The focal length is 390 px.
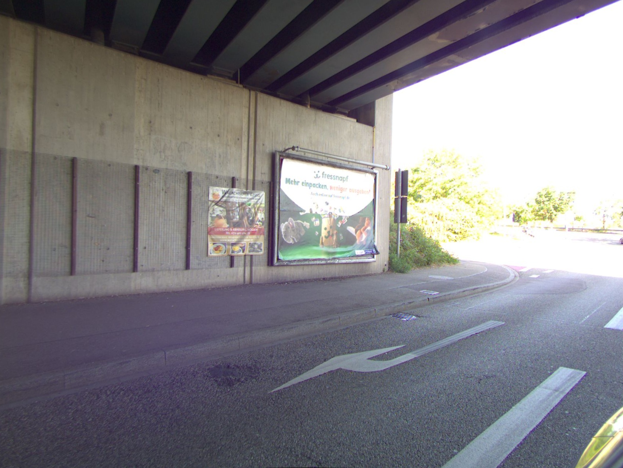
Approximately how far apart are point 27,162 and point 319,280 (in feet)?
21.3

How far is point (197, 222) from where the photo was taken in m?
8.28

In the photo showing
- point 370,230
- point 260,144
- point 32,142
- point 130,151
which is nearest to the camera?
point 32,142

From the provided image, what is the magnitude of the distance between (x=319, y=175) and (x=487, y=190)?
163 feet

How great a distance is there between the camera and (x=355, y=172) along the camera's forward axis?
37.1 feet

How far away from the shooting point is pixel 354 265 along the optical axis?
11.5 metres

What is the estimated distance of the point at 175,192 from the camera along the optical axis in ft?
26.2

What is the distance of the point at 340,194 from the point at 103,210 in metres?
6.07

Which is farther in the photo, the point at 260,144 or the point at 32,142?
the point at 260,144

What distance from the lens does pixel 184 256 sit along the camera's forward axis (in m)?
8.13

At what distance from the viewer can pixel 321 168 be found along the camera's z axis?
10.5 m

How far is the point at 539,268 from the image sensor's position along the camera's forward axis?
17.0 metres

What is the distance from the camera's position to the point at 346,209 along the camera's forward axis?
1110 centimetres

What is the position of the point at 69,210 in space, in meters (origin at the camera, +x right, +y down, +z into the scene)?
(-4.25, -0.41, 6.75)

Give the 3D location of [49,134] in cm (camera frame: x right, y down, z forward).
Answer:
(-446, -163, 652)

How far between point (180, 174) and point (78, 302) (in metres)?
3.02

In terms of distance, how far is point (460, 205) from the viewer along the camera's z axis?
4966 cm

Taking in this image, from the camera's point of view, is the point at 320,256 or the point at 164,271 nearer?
the point at 164,271

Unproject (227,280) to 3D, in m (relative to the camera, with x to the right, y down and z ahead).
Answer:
(-1.91, 1.02, 8.79)

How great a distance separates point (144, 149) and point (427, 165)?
2281 inches

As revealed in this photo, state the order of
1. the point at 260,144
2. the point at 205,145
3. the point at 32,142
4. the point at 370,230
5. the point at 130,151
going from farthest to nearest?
1. the point at 370,230
2. the point at 260,144
3. the point at 205,145
4. the point at 130,151
5. the point at 32,142

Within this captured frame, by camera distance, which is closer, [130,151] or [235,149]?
[130,151]

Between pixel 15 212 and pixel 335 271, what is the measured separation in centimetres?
738
